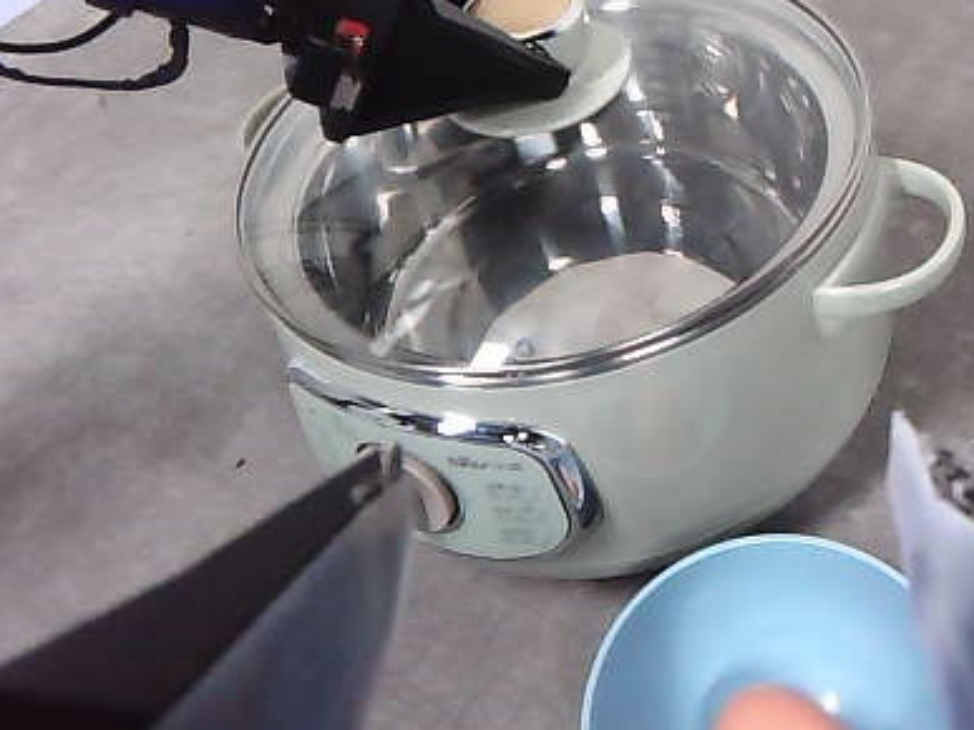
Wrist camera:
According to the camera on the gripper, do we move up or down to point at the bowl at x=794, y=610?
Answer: down
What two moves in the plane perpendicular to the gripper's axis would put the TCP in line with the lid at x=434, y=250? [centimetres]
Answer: left by 10.0, down by 11.1
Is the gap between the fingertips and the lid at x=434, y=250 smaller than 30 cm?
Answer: no
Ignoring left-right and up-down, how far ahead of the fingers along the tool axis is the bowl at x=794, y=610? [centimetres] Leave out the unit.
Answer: 20.7
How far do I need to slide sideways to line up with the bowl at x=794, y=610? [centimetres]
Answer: right by 4.7
